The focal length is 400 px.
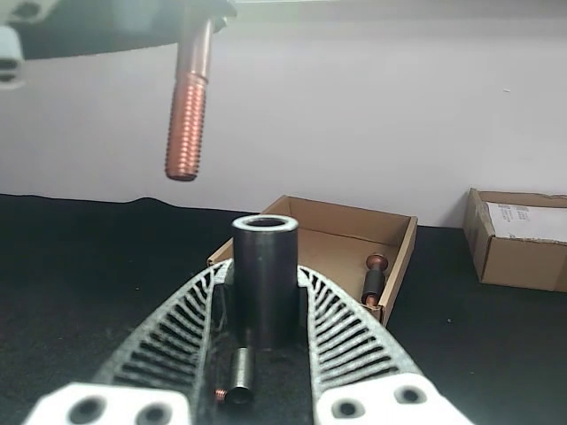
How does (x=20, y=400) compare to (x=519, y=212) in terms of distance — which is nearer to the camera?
(x=20, y=400)

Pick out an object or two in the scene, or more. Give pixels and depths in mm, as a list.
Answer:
- smooth black sleeve [266, 283]: 117 mm

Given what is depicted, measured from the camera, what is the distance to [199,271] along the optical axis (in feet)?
1.333

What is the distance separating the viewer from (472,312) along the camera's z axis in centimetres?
33.7

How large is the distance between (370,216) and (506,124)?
165 millimetres

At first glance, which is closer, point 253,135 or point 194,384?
point 194,384

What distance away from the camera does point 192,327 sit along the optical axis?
0.328 feet

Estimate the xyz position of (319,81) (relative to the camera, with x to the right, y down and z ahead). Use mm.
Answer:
(44, -135, 437)

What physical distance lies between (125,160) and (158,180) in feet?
0.165

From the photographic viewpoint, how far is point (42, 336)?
334 millimetres

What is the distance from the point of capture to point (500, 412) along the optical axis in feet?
0.834

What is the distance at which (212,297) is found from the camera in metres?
0.114

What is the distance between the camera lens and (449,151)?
0.437 m

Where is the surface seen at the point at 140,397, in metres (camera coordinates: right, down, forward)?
(-0.026, 0.035, 0.075)

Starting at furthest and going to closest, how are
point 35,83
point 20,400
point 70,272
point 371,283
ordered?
1. point 35,83
2. point 70,272
3. point 371,283
4. point 20,400

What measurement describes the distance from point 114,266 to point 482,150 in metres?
0.407

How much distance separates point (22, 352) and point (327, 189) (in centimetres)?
34.0

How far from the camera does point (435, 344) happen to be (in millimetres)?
307
